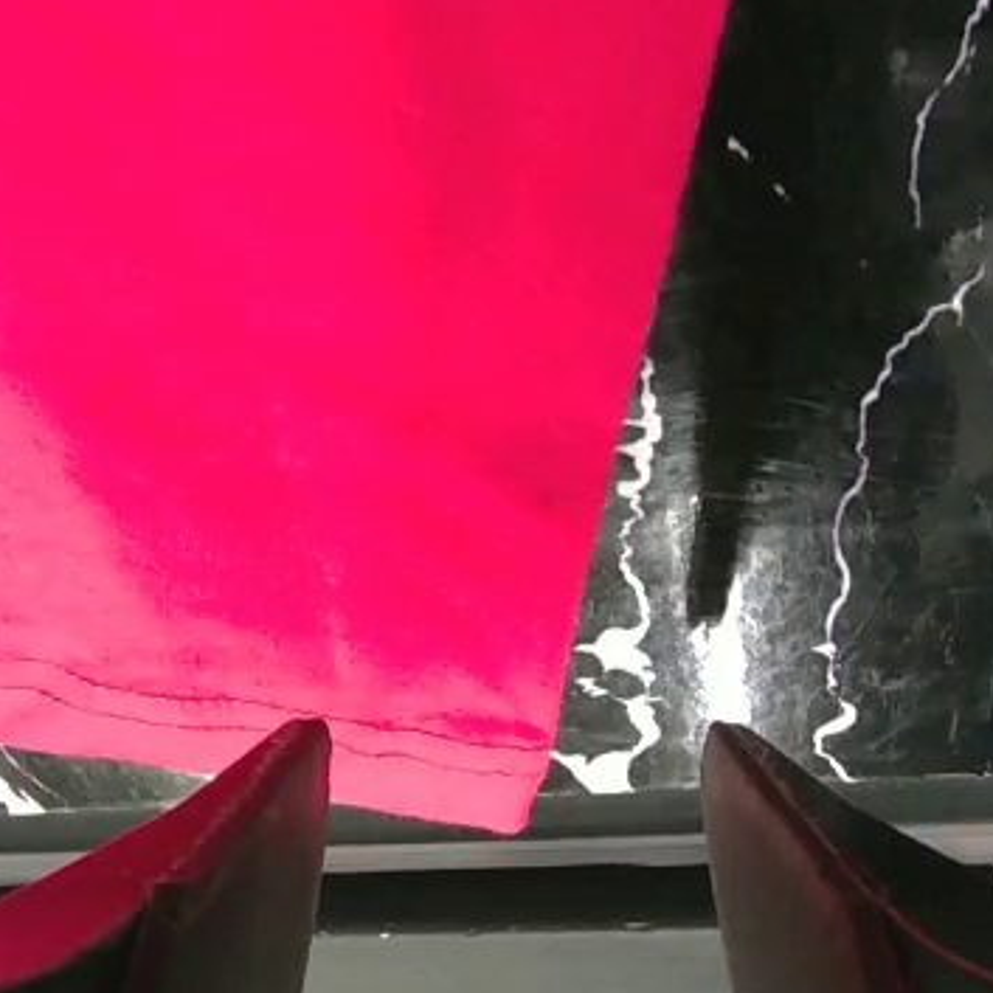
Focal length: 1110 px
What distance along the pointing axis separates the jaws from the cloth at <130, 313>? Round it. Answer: about 2 centimetres
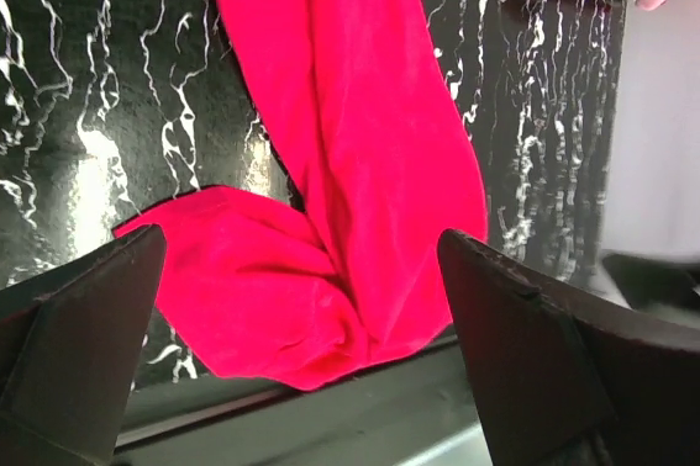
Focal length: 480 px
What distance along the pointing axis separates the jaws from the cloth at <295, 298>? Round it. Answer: about 9 centimetres
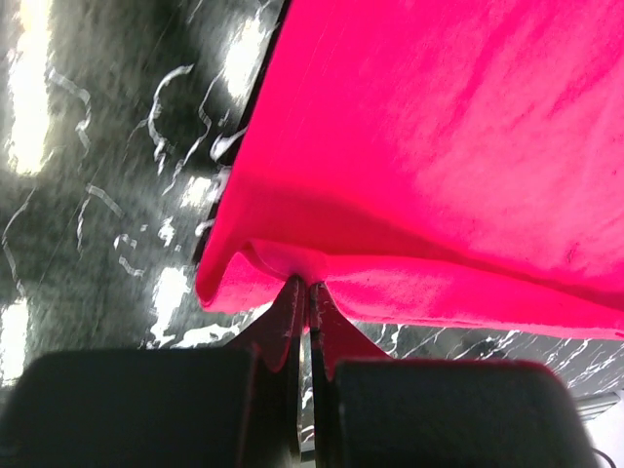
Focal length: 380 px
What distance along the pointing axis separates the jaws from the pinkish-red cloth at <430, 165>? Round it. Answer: about 7 centimetres
